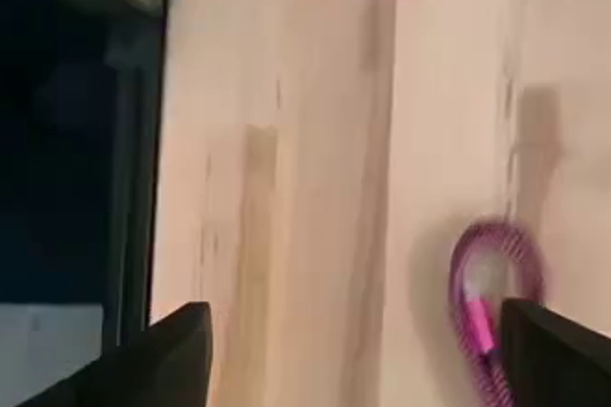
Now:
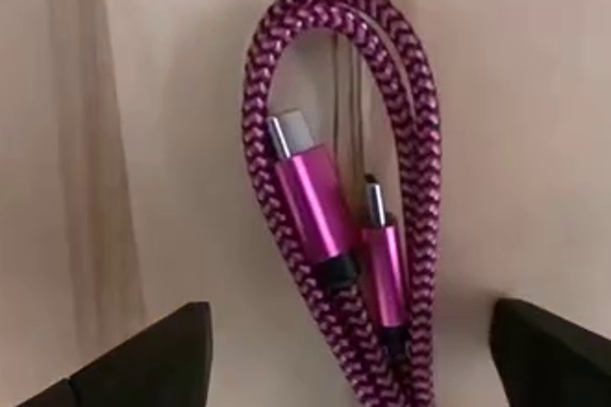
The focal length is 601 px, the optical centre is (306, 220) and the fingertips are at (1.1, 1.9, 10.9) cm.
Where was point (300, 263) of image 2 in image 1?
[471, 352]
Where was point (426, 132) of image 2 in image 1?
[541, 295]
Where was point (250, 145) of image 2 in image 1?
[452, 291]
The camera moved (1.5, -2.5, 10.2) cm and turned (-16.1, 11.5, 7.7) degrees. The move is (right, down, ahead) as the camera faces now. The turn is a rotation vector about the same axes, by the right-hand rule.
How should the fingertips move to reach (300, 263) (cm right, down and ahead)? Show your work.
Match in image 1: (471, 352)
Lens distortion: small
Without the rotation = (471, 352) rotated by (16.1, -11.5, -7.7) degrees = (349, 165)
Disparity in y = 165 - 263 = -98 px
Pixels from centre = 165 - 220 = -55 px
Depth = (focal length * move down - pixels from centre * move ahead) / disparity = (601 * (-2.5) - (-55) * 10.2) / (-98) = (-1502.5 - (-561)) / (-98) = -941.5 / (-98) = 9.6 cm
Right of the camera = (x - centre x) * depth / focal length = (300 - 306) * 9.6 / 601 = -0.1 cm
Down from the camera = (y - centre y) * depth / focal length = (263 - 220) * 9.6 / 601 = 0.7 cm
From the fingertips = (right, down, depth) - fingertips = (-0.1, 0.7, 9.6) - (1.1, 1.9, 10.9) = (-1.2, -1.2, -1.3) cm
Would closing now pinch that exact spot? maybe
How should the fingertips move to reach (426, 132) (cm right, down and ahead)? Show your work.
Match in image 1: (541, 295)
Lens distortion: small, but the point shifts too little to triangulate reliably
Estimated depth ~ 9.4 cm
Right of the camera = (x - centre x) * depth / focal length = (426 - 306) * 9.4 / 601 = 1.9 cm
Down from the camera = (y - centre y) * depth / focal length = (132 - 220) * 9.4 / 601 = -1.4 cm
From the fingertips = (right, down, depth) - fingertips = (1.9, -1.4, 9.4) - (1.1, 1.9, 10.9) = (0.8, -3.3, -1.5) cm
Would closing now pinch that exact spot? no
